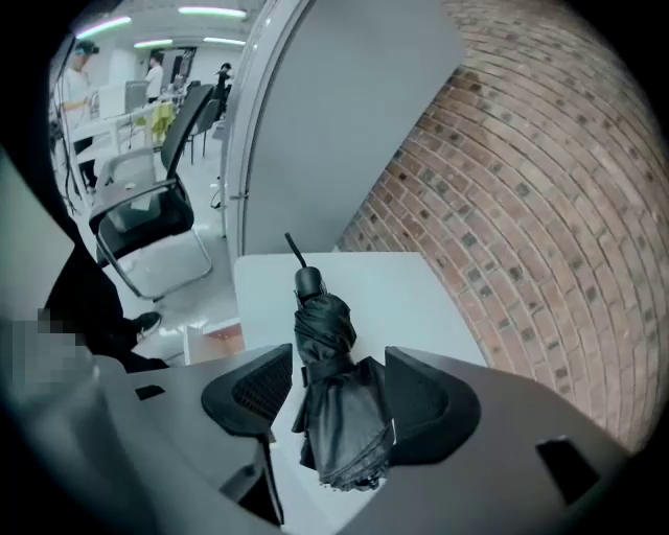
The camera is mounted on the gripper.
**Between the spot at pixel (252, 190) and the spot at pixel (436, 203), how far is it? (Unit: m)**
0.603

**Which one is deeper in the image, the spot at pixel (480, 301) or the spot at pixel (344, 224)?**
spot at pixel (344, 224)

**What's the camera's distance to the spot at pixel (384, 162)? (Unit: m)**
0.526

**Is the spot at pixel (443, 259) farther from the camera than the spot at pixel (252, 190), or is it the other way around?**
spot at pixel (443, 259)

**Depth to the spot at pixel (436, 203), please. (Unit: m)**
0.474

